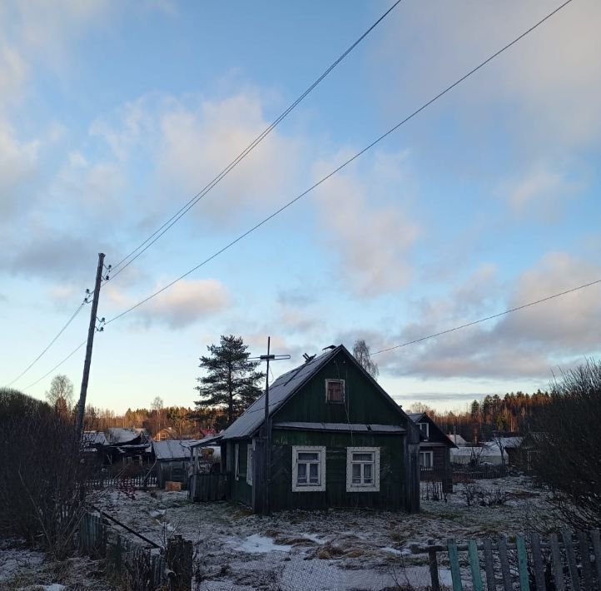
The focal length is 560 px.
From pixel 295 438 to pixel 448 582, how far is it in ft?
37.2

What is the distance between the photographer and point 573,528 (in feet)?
36.2

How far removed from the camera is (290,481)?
21.2 metres

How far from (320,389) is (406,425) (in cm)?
393

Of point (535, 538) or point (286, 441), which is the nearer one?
point (535, 538)

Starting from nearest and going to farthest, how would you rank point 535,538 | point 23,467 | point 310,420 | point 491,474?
1. point 535,538
2. point 23,467
3. point 310,420
4. point 491,474

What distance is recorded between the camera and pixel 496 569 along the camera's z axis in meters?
11.1

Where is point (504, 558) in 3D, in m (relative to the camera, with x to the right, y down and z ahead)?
(2.93, 3.77, 8.05)

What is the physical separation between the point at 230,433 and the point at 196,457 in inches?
205

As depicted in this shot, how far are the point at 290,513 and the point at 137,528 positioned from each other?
218 inches

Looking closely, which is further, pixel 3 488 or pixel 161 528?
pixel 161 528

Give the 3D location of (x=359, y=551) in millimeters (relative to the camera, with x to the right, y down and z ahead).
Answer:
(1424, 6213, 13641)

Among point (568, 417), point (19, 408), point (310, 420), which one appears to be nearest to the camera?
point (568, 417)

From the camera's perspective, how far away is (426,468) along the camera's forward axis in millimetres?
46719

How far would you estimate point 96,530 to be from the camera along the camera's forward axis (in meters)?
12.5

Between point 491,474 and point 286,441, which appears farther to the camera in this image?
point 491,474

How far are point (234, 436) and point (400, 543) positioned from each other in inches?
422

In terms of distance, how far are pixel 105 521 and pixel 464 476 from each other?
126 ft

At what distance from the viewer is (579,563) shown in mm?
10211

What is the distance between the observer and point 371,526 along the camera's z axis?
1847 cm

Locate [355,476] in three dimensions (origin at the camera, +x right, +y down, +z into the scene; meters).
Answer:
(2.15, 7.13, 22.14)

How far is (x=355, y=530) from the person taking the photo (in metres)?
17.7

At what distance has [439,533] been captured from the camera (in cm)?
1666
